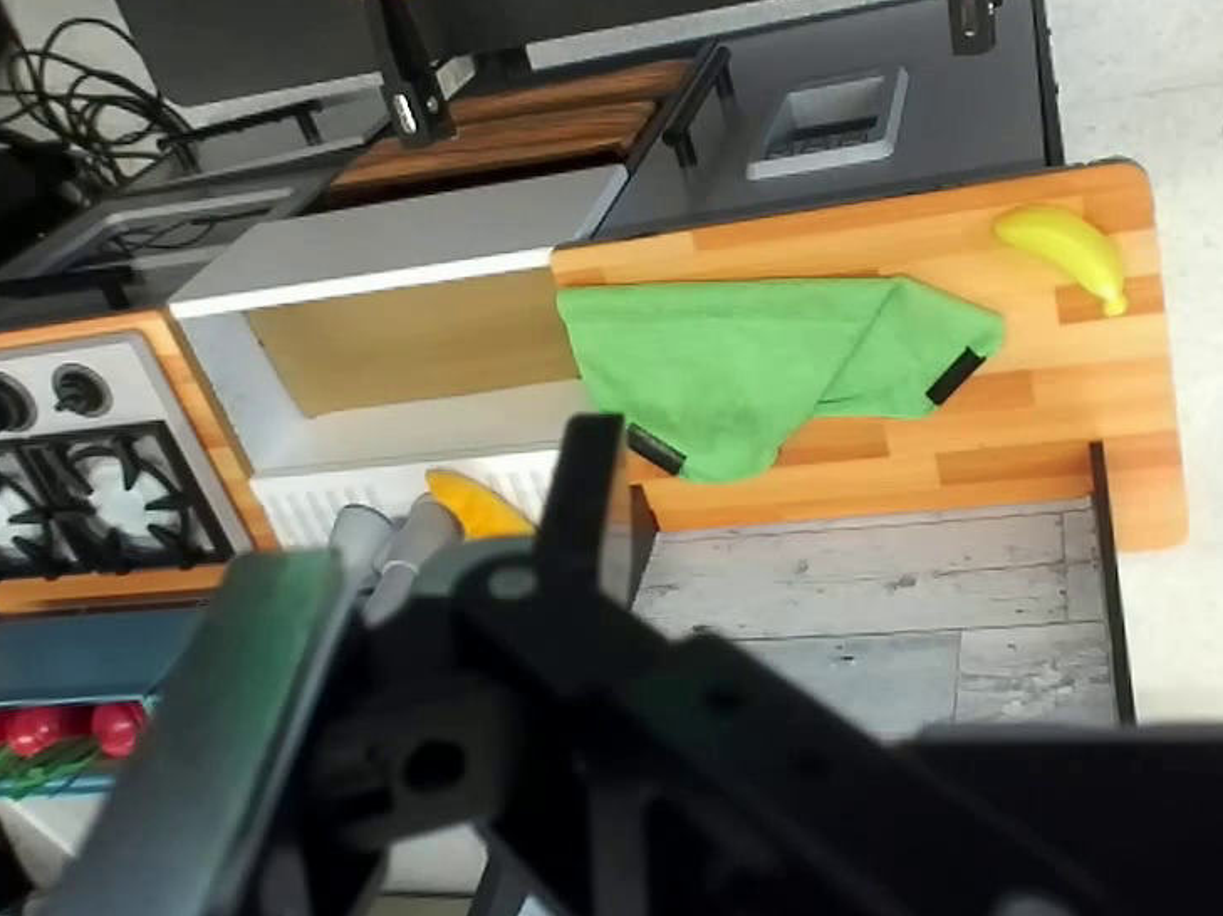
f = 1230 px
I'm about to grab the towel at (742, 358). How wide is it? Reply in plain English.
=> Edge to edge, the towel at (742, 358) spans 0.116m.
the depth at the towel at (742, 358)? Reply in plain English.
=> Measured from the camera, the towel at (742, 358) is 0.822m away.
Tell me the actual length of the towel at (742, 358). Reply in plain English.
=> At its longest, the towel at (742, 358) measures roughly 0.264m.
